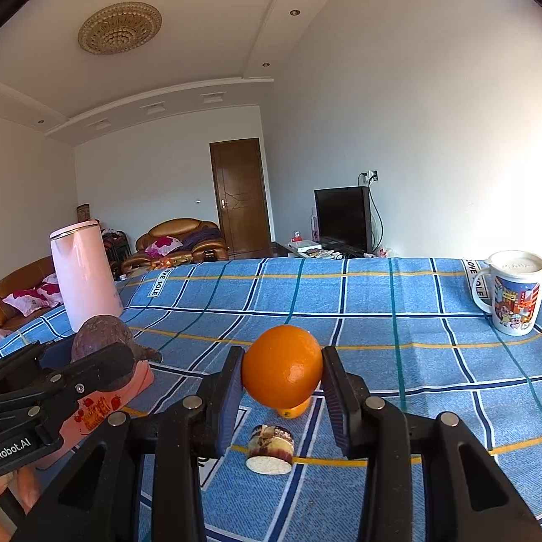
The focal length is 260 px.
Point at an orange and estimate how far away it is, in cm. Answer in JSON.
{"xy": [283, 372], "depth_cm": 10.2}
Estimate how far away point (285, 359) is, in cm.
10.4
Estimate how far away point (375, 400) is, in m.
0.08
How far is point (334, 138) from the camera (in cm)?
190.4
